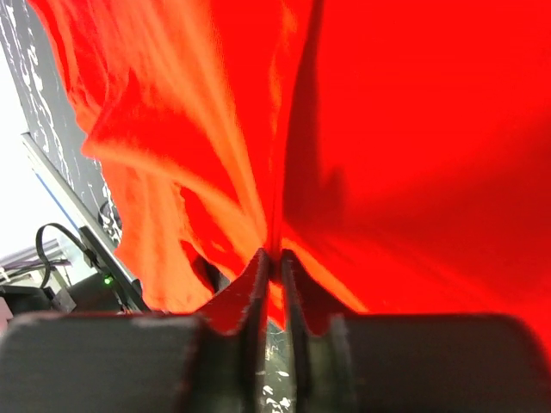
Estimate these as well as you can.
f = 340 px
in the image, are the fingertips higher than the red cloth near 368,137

No.

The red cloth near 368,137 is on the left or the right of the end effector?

Right!

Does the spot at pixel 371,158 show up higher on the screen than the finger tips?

Yes.

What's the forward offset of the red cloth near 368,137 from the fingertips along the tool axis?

Around 15 mm to go.

